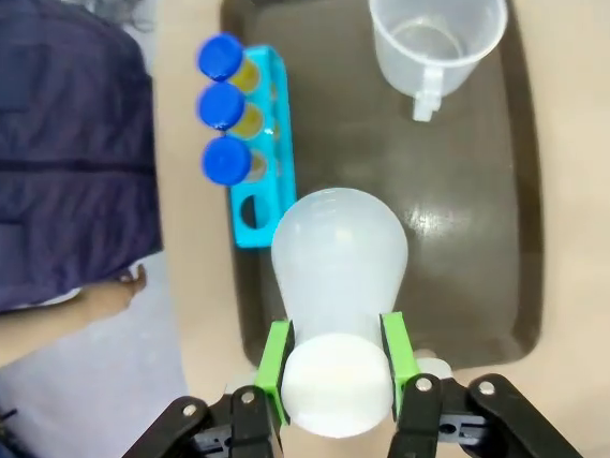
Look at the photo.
- What's the depth to point x=418, y=260? I need it in cm.
- Point x=418, y=260 sits 35.0 centimeters from the camera.
- How far off is the tray at pixel x=473, y=240 from the conical flask at pixel x=339, y=254? I need it in cm.
- The distance from the conical flask at pixel x=339, y=254 to the tray at pixel x=473, y=240 is 21.5 centimeters.
- Range to the conical flask at pixel x=339, y=254? I need it in cm.
- The estimated depth of the conical flask at pixel x=339, y=254 from the camera is 17.6 centimeters.
- Point x=76, y=346 is further than point x=562, y=340 by how much? I need it in cm.
- Point x=76, y=346 sits deeper in the scene than point x=562, y=340, by 123.4 centimeters.
- which is deeper the tray at pixel x=473, y=240 or point x=122, y=145
- Looking at the tray at pixel x=473, y=240 and point x=122, y=145, the one further back is point x=122, y=145.
- distance from camera to point x=207, y=223? I need it in cm.
- The distance between the camera and point x=207, y=223 comes out to 39.1 centimeters.
